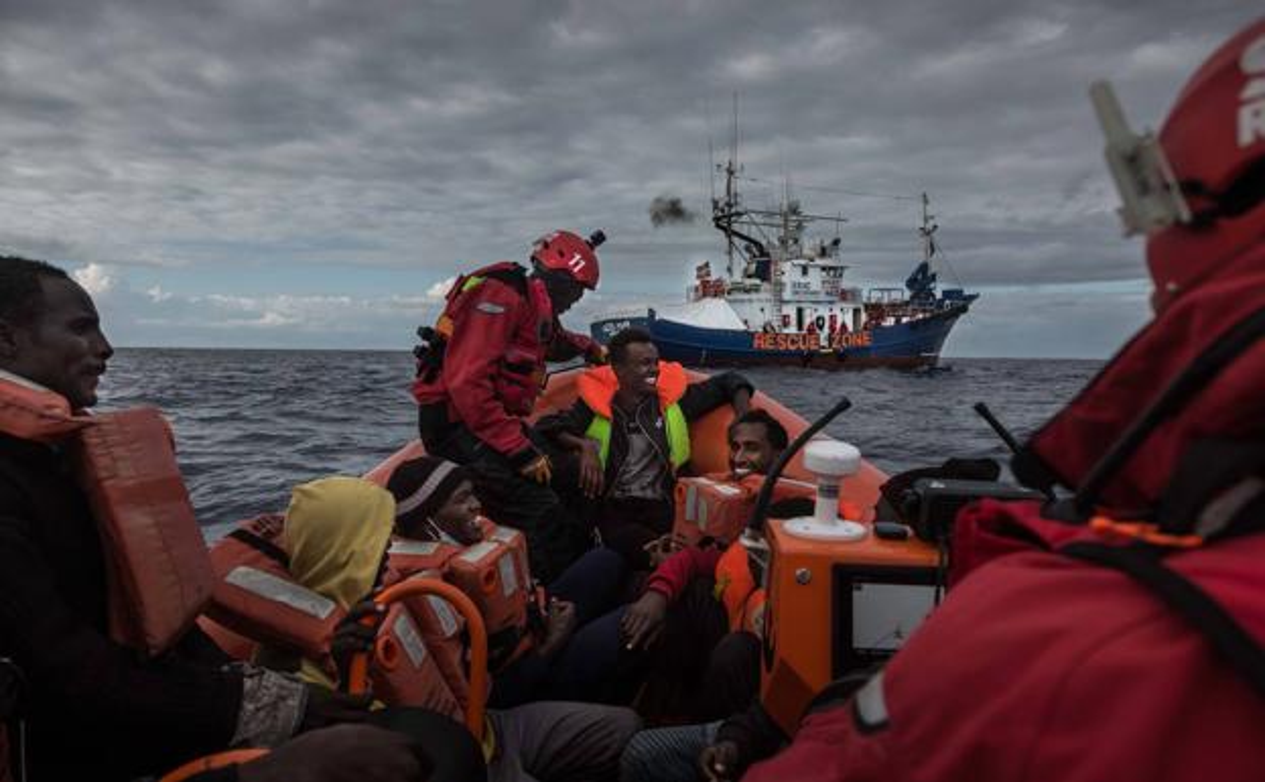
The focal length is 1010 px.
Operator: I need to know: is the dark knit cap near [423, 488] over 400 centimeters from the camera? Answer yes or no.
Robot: no
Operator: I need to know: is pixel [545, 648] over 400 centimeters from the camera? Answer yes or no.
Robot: no
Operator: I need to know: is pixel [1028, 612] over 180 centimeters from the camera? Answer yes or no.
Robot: no
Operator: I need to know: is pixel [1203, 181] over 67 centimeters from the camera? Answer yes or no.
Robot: yes
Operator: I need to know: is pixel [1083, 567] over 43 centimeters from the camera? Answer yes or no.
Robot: yes
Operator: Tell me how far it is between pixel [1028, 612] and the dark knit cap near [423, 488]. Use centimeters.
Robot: 199.7
